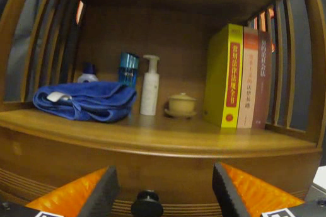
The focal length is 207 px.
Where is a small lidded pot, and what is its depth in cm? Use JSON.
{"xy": [182, 105], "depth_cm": 53.8}
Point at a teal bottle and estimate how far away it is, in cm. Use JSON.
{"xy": [127, 68], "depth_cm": 55.6}
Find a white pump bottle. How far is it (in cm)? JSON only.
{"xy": [149, 86], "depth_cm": 57.4}
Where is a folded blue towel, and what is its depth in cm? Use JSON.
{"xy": [87, 101], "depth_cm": 35.2}
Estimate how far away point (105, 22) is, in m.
0.63
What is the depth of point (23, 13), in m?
0.86
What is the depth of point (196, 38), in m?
0.64
